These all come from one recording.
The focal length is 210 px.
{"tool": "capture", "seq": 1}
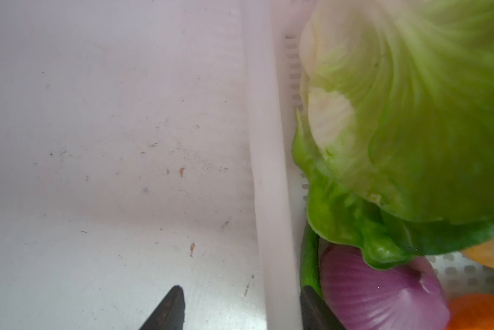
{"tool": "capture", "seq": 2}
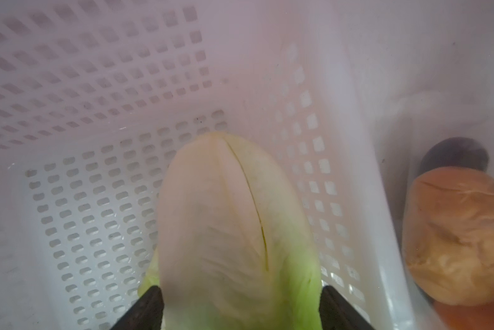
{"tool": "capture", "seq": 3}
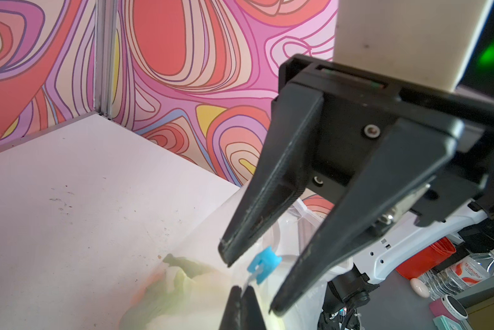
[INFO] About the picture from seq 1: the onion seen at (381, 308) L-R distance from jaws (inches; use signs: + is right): 3
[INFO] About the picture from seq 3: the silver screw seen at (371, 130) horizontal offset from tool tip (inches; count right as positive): 2
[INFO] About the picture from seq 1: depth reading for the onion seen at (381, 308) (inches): 5
